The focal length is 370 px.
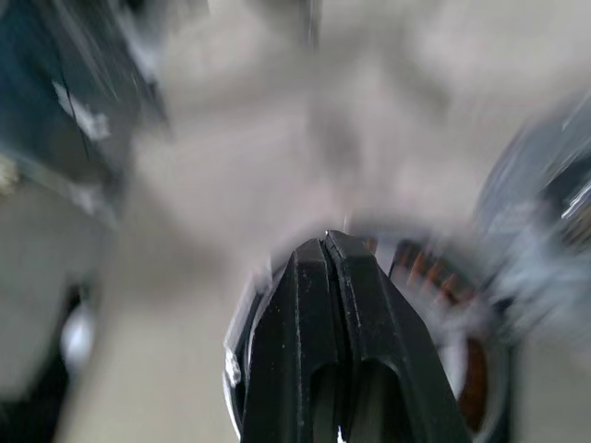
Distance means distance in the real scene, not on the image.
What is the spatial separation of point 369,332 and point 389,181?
13.0 centimetres

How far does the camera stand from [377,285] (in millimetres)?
68

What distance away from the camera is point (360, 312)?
0.063 metres

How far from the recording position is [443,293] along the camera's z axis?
121mm

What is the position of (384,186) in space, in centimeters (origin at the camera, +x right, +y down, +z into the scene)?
(4.6, -1.7, 17.8)

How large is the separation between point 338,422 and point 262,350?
0.057 ft

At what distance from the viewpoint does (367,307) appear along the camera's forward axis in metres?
0.064

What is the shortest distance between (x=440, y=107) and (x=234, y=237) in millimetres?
130

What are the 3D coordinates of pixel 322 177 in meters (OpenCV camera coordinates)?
(0.017, -0.023, 0.195)

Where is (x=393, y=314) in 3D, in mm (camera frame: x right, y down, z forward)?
(18, 16, 63)

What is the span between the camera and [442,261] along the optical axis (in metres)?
0.125

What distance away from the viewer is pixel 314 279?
0.070 metres

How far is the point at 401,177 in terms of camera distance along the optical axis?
0.584 ft

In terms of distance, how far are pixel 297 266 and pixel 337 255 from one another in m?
0.010

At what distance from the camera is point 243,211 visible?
0.644 feet

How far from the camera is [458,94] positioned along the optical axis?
0.196 metres
